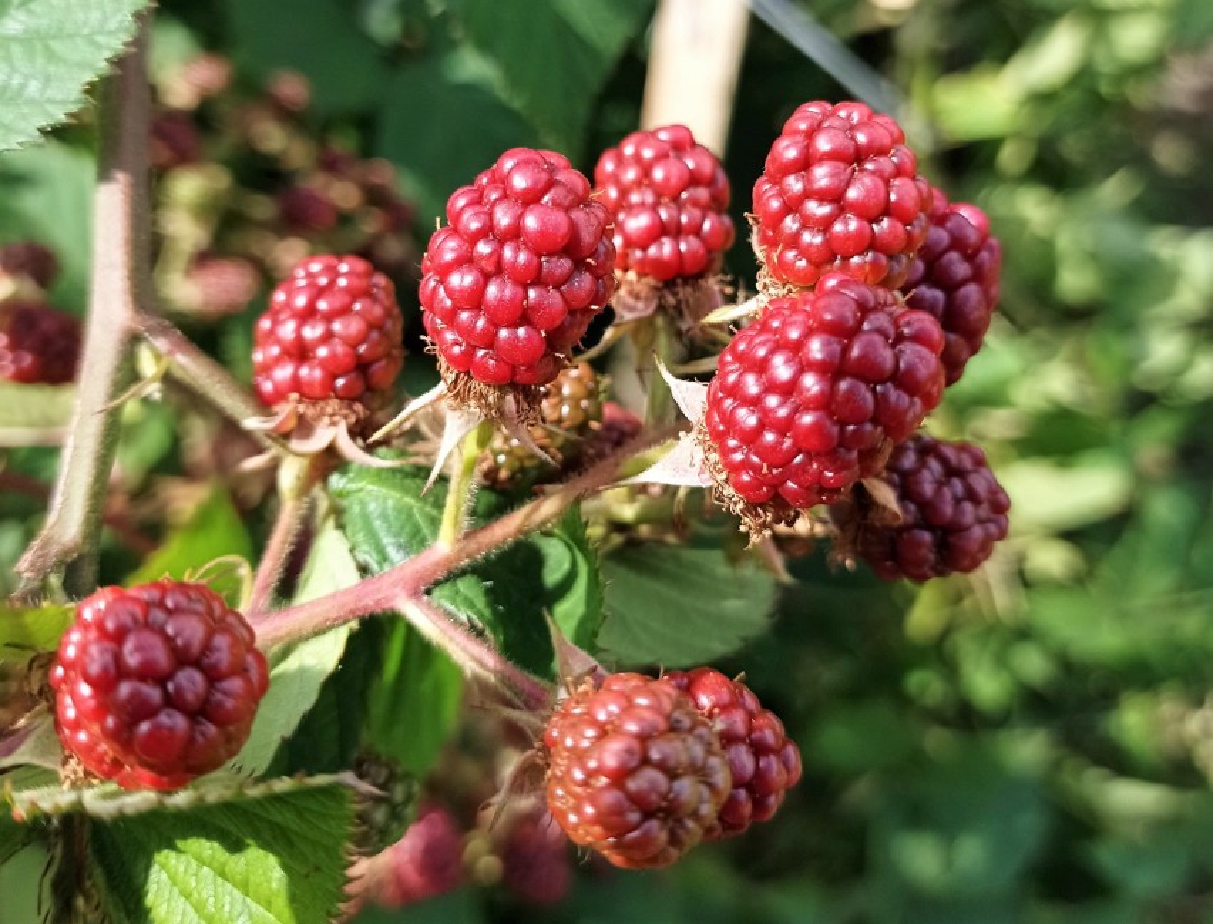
The distance of the thorny stem seen at column 103, row 331 from the unripe red blackberry seen at column 816, row 396 is about 0.068 metres.
From the viewpoint of this photo, the unripe red blackberry seen at column 816, row 396 is 0.122 metres away.
Between the green leaf seen at column 227, row 860 and the spot at column 649, row 604, the greater distance from the camera belongs to the spot at column 649, row 604.
Relative to the camera, the thorny stem seen at column 103, row 331 sits at a depth of 0.150 metres.
